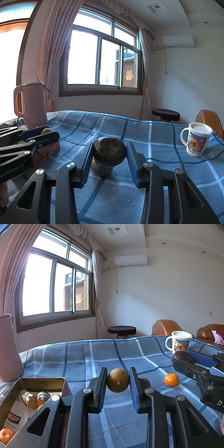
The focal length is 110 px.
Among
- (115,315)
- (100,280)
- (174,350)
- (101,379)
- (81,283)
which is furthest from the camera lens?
(115,315)

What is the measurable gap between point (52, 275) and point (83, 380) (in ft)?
5.284

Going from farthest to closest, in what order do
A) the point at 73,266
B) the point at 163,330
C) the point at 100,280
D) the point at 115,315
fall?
the point at 115,315
the point at 100,280
the point at 73,266
the point at 163,330

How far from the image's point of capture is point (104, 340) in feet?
1.513

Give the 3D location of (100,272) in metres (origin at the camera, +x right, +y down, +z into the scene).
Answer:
(-0.298, -1.592, 2.327)

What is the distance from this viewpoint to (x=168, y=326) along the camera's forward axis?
130.3cm

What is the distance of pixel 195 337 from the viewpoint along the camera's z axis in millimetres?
2109

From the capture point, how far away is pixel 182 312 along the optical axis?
211.8cm

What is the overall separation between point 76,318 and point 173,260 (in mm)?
2749

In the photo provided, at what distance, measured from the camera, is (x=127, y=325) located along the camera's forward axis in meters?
2.657

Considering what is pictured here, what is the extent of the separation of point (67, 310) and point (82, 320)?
1.372ft

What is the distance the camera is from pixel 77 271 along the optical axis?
178.5 centimetres

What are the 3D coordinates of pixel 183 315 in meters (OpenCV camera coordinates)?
(1.735, -0.525, 2.122)

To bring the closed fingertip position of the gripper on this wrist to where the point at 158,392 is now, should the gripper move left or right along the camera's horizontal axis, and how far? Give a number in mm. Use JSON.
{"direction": "right", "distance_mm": 32}

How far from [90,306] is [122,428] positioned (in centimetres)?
246.3

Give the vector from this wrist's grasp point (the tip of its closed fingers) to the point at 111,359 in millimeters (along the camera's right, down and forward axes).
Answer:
(-10, 44, 261)

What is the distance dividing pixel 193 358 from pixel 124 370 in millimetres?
116

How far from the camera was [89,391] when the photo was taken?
7.4 centimetres

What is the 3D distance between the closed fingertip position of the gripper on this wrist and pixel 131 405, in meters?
0.118

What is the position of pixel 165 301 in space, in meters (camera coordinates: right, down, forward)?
(1.273, -0.854, 2.200)

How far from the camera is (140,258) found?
1.983 metres

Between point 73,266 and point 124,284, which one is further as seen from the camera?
point 124,284

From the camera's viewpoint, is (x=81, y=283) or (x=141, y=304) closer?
(x=81, y=283)

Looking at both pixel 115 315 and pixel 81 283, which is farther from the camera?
pixel 115 315

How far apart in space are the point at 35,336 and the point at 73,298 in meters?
1.044

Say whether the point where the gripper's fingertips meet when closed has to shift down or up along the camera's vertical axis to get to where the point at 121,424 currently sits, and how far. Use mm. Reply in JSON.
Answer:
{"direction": "down", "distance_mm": 111}

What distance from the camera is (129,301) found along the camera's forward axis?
8.183 feet
